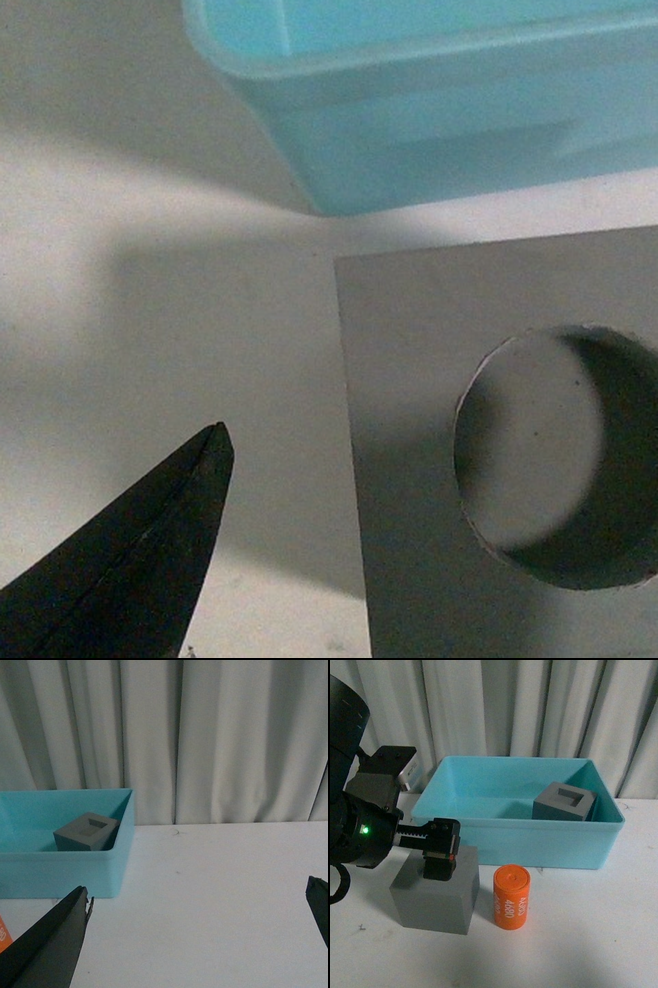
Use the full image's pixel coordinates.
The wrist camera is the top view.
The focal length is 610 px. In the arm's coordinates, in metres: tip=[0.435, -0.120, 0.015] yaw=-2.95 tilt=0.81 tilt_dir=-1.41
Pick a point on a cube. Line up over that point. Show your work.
Cube: pixel (427, 373)
Spot straight below the gripper: (450, 438)
Gap right in the image ≈ -0.005 m
Gap up in the image ≈ 0.012 m
Image right, in the arm's axes = (cos(yaw), sin(yaw)) = (cos(-2.95), sin(-2.95)) = (-0.982, -0.190)
Image up, in the arm's axes = (-sin(yaw), cos(yaw)) = (0.190, -0.982)
Move = gap right × image right + gap up × image up = -0.005 × (-0.982, -0.190) + 0.012 × (0.190, -0.982) = (0.007, -0.011) m
New position = tip + move = (0.435, -0.120) + (0.007, -0.011) = (0.442, -0.131) m
Distance to move = √(0.007² + (-0.011)²) = 0.013 m
Lined up already (within 0.02 m)? 0.013 < 0.02, so yes
